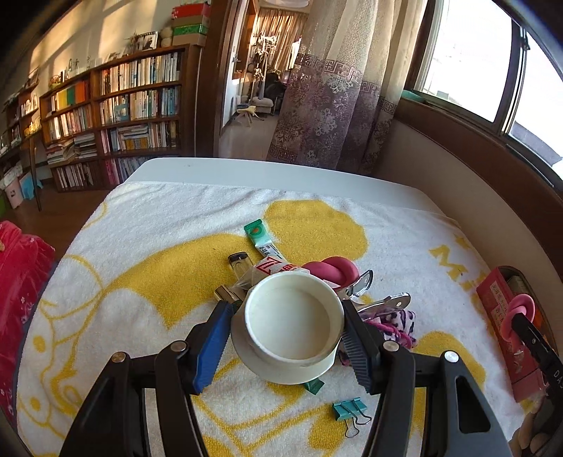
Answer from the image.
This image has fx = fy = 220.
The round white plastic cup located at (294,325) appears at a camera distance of 3.9 inches.
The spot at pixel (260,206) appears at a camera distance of 12.7 inches.
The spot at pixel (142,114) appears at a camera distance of 41.6 inches.
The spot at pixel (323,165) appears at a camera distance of 28.0 inches.
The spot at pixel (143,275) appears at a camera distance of 7.7 inches.
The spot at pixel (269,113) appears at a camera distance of 137.3 inches.
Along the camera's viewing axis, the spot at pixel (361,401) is 5.6 inches out.
